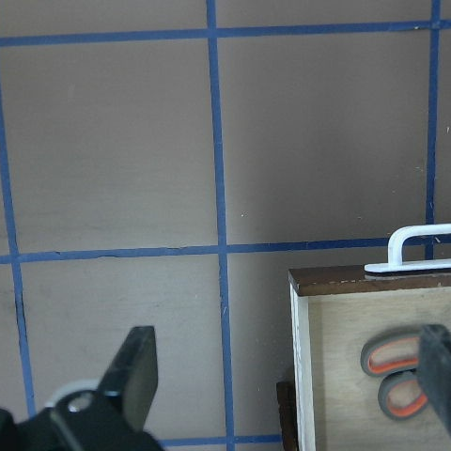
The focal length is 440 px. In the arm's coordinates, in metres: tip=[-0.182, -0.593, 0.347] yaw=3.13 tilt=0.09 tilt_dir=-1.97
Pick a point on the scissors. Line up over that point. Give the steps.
Scissors: pixel (409, 372)
Spot straight below the gripper: (262, 222)
Error right in the image ≈ 0.125 m
Error up in the image ≈ -0.123 m
Image right, in the arm's axes = (cos(yaw), sin(yaw)) = (cos(3.13), sin(3.13)) = (-1.000, 0.012)
Image up, in the arm's axes = (-sin(yaw), cos(yaw)) = (-0.012, -1.000)
Move = error right × image right + error up × image up = 0.125 × (-1.000, 0.012) + (-0.123) × (-0.012, -1.000) = (-0.124, 0.124) m
Target = tip + move = (-0.182, -0.593) + (-0.124, 0.124) = (-0.306, -0.469) m
Length of the move = √((-0.124)² + 0.124²) = 0.175 m
Lined up to begin with (within 0.02 m)? 0.175 ≥ 0.02, so no
